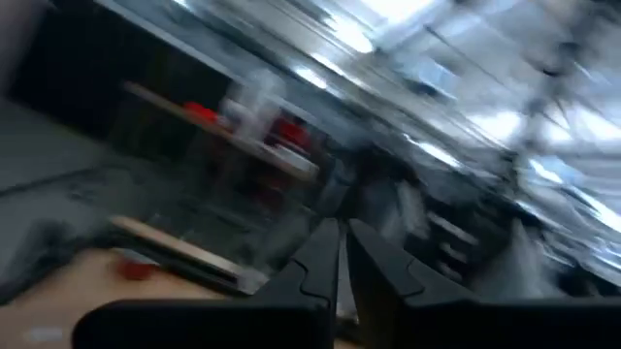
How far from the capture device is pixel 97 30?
3.67 metres

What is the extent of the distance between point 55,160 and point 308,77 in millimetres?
2697

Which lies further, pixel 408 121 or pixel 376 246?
pixel 408 121

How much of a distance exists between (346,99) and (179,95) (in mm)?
2025

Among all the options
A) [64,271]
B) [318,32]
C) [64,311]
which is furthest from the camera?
[318,32]

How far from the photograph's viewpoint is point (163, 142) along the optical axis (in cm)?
347.1

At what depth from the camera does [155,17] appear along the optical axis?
372.8 centimetres

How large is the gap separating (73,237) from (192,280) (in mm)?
214

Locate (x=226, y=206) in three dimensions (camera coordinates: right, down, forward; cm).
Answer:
(-83.7, 29.0, 306.2)

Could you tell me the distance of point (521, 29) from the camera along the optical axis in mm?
2565

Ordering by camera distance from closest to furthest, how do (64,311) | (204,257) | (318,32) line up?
(64,311) → (204,257) → (318,32)

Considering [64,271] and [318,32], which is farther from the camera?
[318,32]

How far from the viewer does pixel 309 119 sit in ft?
12.26

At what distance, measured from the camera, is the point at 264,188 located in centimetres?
325.3

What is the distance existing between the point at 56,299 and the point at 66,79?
4.39 metres

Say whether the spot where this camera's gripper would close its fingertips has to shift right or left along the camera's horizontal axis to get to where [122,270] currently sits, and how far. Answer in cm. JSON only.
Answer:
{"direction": "left", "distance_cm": 32.5}

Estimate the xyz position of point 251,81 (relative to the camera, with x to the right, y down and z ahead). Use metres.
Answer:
(-0.500, -0.787, 2.586)

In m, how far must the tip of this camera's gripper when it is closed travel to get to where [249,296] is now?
0.57

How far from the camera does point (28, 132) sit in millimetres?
3276

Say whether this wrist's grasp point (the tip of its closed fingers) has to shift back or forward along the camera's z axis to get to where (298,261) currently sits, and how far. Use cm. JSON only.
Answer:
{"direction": "back", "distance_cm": 3.6}

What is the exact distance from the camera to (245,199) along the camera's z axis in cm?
325.8

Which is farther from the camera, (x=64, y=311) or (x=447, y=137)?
(x=447, y=137)

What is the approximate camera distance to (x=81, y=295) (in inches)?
16.90

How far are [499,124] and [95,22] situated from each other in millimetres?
4814

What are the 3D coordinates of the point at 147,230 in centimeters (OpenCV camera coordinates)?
(-37.2, 12.0, 70.7)

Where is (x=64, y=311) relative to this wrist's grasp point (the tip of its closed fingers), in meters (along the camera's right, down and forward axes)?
(-0.268, 0.121, 0.213)

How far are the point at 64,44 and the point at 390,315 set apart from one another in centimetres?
488.8
